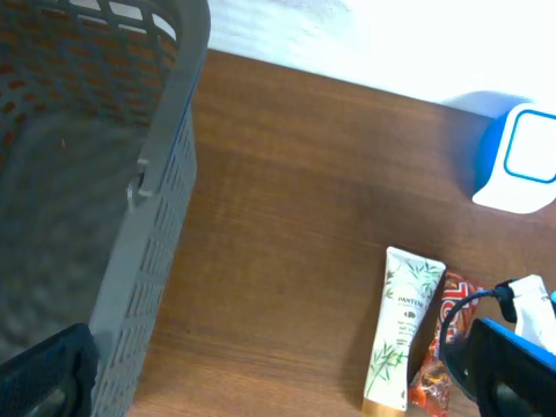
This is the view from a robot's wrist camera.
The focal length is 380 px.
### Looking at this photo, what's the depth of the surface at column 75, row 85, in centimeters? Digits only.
43.2

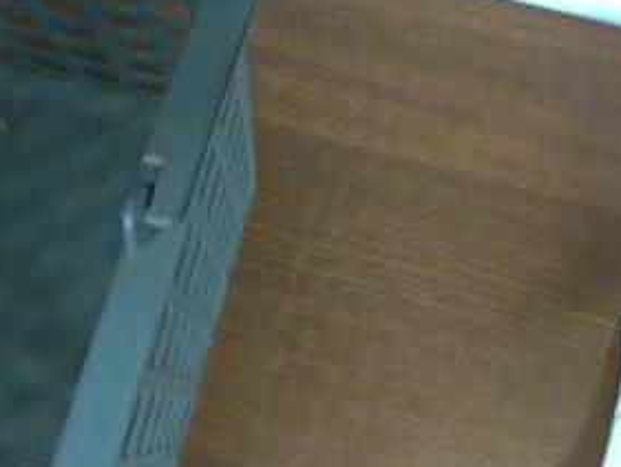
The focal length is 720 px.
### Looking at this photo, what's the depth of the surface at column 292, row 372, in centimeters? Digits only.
49.5

